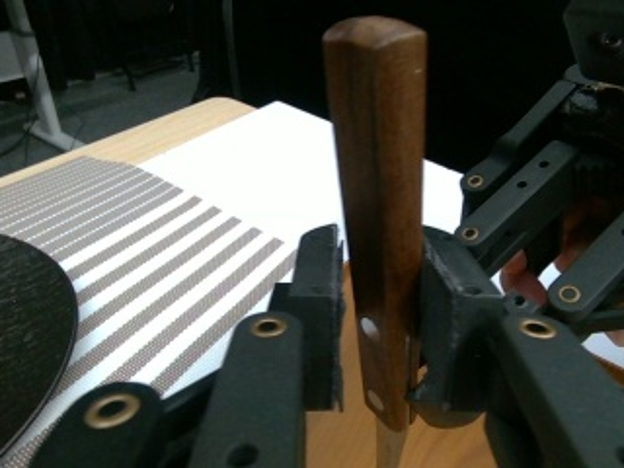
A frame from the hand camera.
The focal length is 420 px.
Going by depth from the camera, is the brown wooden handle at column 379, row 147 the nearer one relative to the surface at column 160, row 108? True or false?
True
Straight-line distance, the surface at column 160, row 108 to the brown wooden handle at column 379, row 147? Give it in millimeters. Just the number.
2182
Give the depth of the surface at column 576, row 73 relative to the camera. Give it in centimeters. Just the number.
16.3
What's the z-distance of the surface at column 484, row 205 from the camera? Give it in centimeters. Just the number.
14.5
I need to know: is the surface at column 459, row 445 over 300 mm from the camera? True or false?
False
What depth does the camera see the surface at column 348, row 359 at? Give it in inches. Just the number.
10.9
